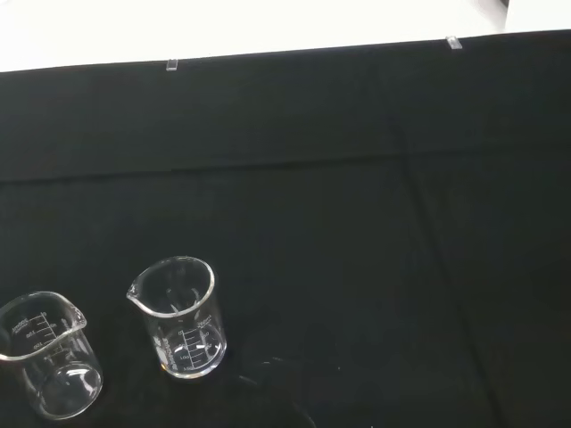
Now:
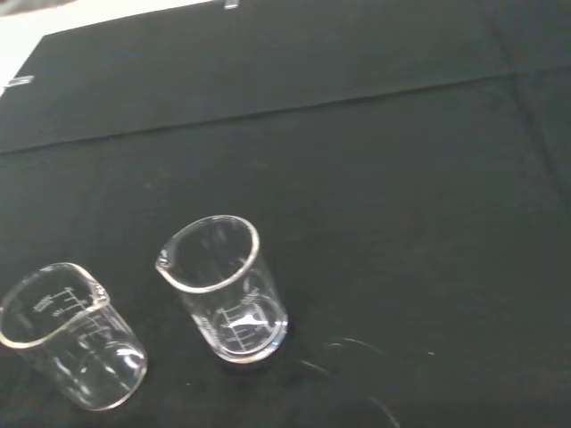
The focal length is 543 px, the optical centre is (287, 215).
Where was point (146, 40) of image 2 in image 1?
[91, 90]
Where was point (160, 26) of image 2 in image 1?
[104, 78]
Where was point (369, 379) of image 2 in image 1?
[292, 389]
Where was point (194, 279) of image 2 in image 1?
[158, 307]
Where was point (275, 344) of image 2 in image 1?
[216, 363]
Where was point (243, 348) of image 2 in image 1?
[192, 365]
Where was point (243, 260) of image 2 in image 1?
[199, 293]
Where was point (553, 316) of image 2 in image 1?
[427, 342]
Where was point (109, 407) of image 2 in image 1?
[69, 416]
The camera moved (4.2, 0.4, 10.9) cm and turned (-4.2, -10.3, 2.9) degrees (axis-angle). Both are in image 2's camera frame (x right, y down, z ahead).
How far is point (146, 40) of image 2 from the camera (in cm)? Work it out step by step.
In image 1: (91, 90)
Lens distortion: small
Without the rotation = (91, 90) rotated by (4.2, 10.3, -2.9) degrees = (186, 62)
Parallax in x = 186 - 146 = 40 px
Pixels from centre = 186 - 287 = -101 px
Depth = (focal length * move right - pixels from centre * move ahead) / parallax = (543 * 4.2 - (-101) * 10.9) / 40 = (2280.6 - (-1100.9)) / 40 = 3381.5 / 40 = 84.5 cm
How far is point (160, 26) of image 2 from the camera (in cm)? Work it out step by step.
In image 1: (104, 78)
Lens distortion: small
Without the rotation = (104, 78) rotated by (4.2, 10.3, -2.9) degrees = (198, 49)
Parallax in x = 198 - 160 = 38 px
Pixels from centre = 198 - 287 = -89 px
Depth = (focal length * move right - pixels from centre * move ahead) / parallax = (543 * 4.2 - (-89) * 10.9) / 38 = (2280.6 - (-970.1)) / 38 = 3250.7 / 38 = 85.5 cm
